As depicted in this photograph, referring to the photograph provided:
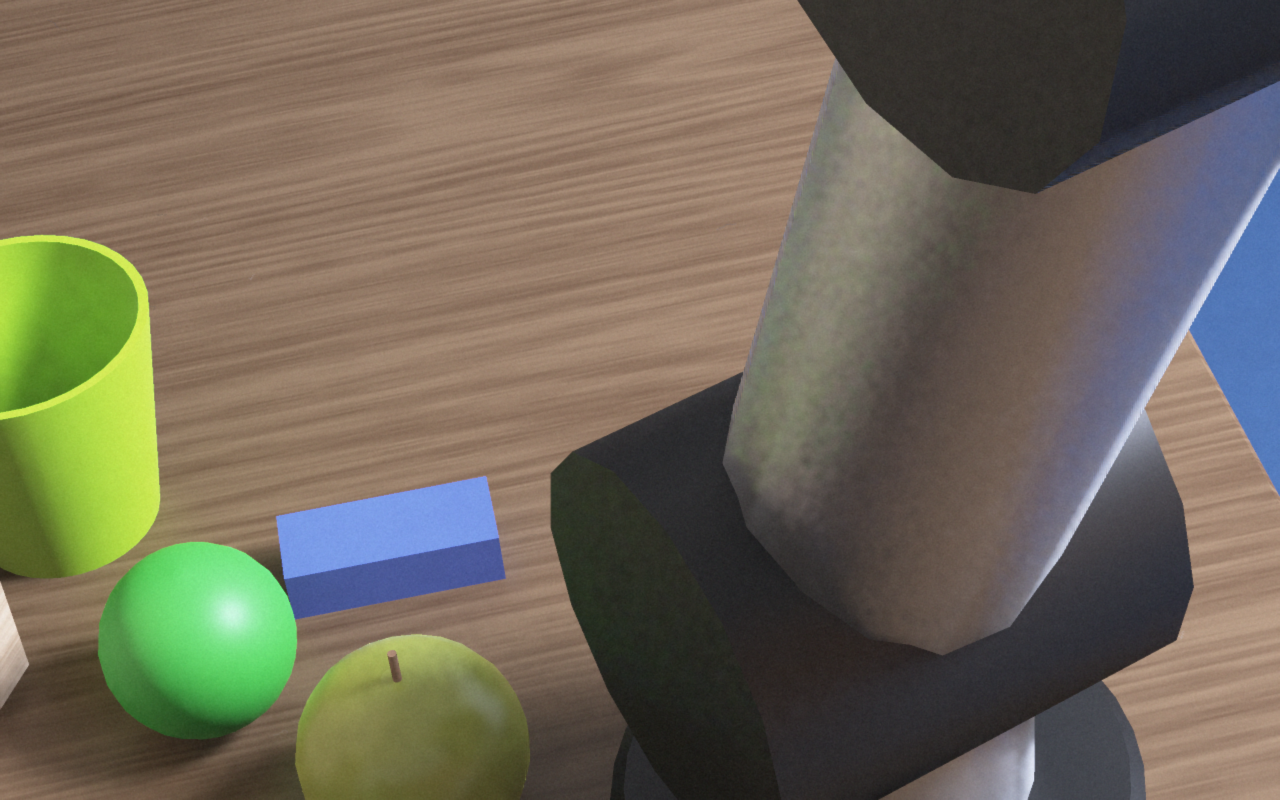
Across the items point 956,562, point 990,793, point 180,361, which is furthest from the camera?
point 180,361

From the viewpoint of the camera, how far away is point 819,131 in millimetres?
541

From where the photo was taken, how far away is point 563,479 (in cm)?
69.4

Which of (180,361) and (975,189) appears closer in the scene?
(975,189)

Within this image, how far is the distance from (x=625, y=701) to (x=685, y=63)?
1.276 ft

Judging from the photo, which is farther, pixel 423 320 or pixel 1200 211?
pixel 423 320

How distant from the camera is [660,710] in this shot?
0.702 m

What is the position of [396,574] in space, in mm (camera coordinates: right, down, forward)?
(-73, 53, 863)

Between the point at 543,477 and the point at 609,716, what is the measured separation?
10.3 cm

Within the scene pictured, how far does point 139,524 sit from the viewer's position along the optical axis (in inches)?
35.20

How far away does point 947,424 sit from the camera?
0.556m

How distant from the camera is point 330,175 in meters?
1.028

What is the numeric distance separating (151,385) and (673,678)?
259 mm

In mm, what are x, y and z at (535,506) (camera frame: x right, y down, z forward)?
(-33, 33, 894)

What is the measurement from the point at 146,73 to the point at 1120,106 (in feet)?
2.415

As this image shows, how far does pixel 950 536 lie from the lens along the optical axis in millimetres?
598

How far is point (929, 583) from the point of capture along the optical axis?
0.619 m
